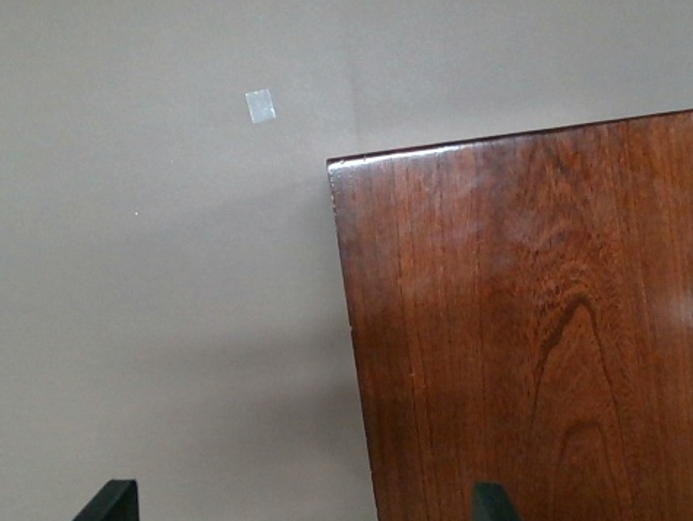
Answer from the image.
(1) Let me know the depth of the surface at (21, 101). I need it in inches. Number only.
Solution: 22.1
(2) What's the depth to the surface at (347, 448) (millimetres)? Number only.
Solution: 606
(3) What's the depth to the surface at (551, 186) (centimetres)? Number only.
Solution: 37.5
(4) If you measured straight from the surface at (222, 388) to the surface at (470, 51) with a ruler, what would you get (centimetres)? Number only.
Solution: 42.6
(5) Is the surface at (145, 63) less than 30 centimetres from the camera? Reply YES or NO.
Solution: NO
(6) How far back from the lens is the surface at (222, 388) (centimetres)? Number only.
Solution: 59.6
